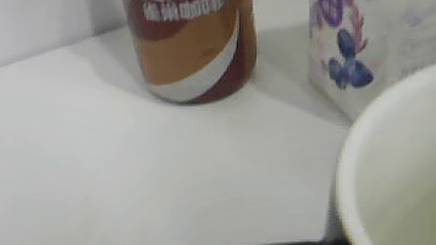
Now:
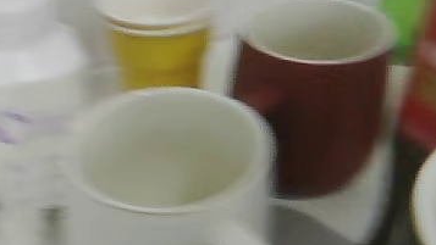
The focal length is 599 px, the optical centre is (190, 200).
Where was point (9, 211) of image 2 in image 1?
[380, 88]
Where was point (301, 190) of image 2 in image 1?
out of view
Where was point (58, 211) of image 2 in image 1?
out of view
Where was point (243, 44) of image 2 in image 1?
out of view
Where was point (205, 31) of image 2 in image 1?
out of view
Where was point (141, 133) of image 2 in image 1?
out of view
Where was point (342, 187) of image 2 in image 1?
out of view
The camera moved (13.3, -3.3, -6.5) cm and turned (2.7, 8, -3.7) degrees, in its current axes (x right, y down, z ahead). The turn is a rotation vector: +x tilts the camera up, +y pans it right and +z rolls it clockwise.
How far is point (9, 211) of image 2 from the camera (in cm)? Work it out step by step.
Same point in image 1: (380, 88)
Lens distortion: small
Corrected for the turn = (380, 88) rotated by (-2.7, -8, 3.7) degrees = (296, 130)
Disparity in x = 296 - 9 = 287 px
Pixels from centre = 296 - 190 = 106 px
Depth = (focal length * move right - pixels from centre * move ahead) / disparity = (599 * 13.3 - 106 * (-6.5)) / 287 = (7966.7 - (-689)) / 287 = 8655.7 / 287 = 30.2 cm
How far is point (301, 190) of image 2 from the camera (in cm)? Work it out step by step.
Same point in image 1: out of view, so can't triangulate
Estimated depth ~ 33.3 cm
